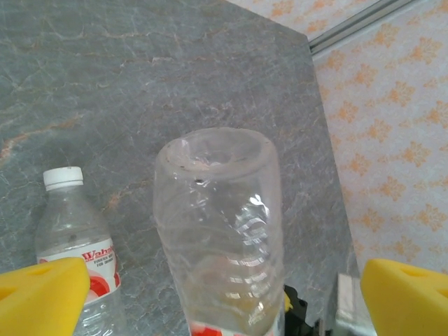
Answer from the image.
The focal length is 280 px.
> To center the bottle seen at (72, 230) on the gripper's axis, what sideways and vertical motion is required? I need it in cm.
Left: 13.1 cm / down: 7.9 cm
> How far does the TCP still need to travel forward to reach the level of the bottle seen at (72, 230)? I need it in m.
0.118 m
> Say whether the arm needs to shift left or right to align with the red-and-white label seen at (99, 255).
Left
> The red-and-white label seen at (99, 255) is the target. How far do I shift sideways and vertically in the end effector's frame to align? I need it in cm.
Left: 11.0 cm / down: 10.1 cm
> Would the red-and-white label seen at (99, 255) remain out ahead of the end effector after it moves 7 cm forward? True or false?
True
